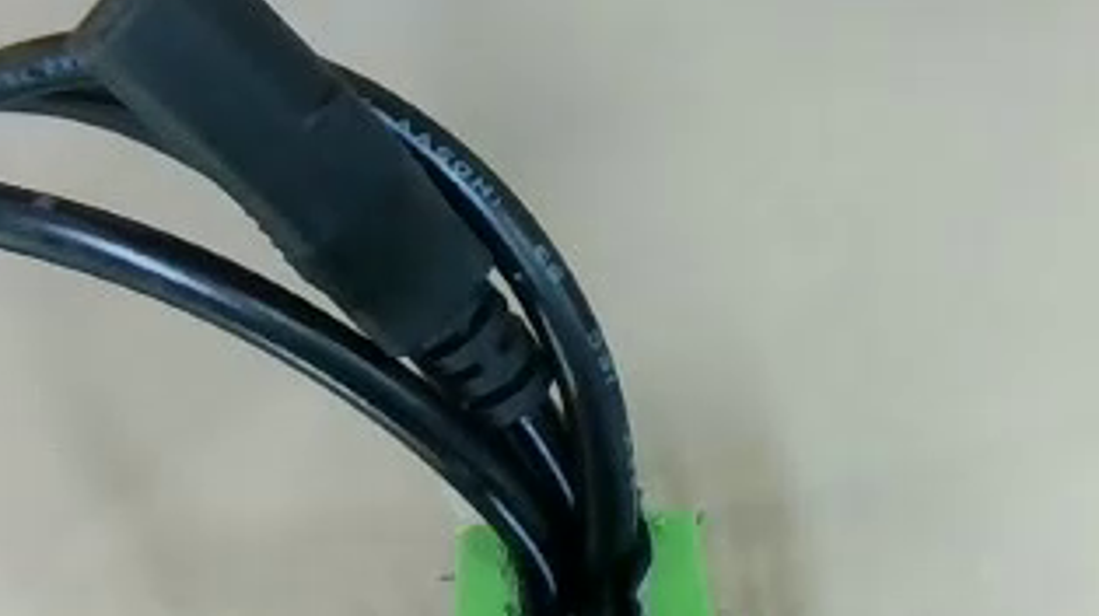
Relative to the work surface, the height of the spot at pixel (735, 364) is 0 millimetres.
